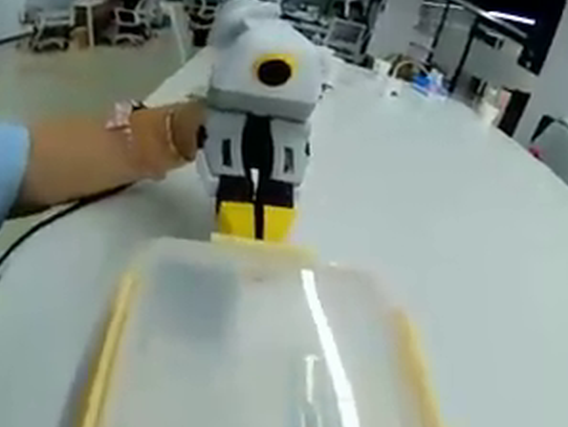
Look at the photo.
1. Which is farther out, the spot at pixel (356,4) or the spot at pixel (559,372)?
spot at pixel (356,4)
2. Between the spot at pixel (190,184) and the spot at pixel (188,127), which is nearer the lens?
spot at pixel (188,127)
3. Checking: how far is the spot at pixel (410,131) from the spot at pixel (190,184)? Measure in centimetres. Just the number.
63.4
